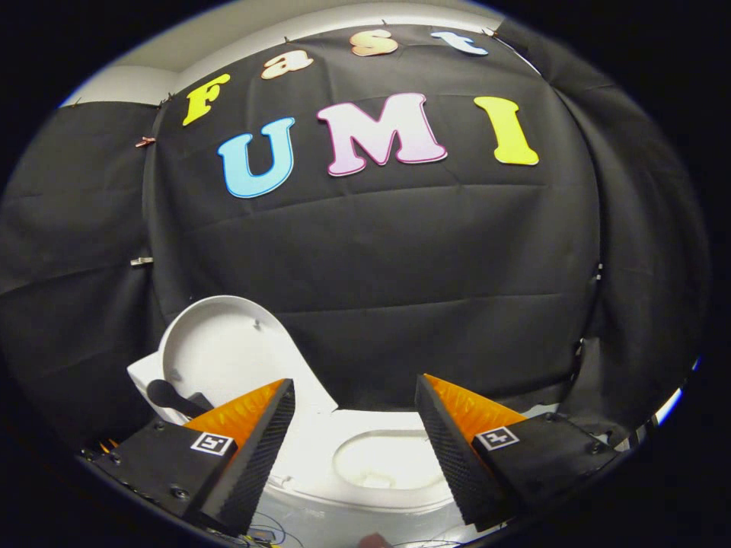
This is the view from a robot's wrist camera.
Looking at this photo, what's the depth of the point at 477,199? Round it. 62 cm
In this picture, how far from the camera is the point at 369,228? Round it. 69 cm
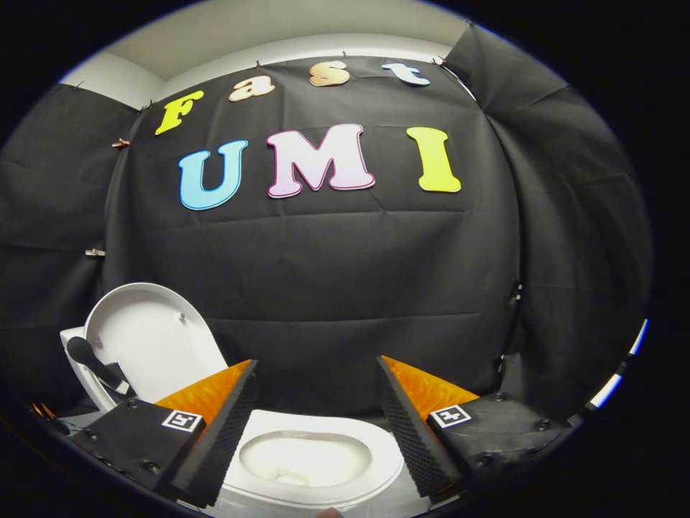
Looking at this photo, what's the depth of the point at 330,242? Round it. 71 cm
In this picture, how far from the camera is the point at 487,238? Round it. 71 cm
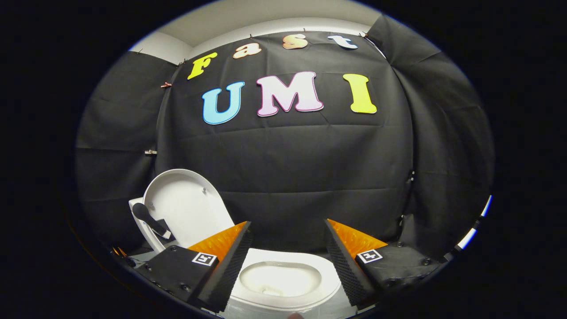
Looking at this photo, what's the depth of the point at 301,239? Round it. 73 cm
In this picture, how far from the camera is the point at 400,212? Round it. 64 cm
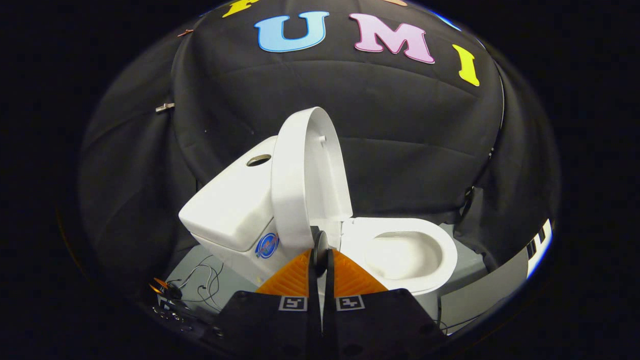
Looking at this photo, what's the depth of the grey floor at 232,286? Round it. 54 cm
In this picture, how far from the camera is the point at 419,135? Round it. 61 cm
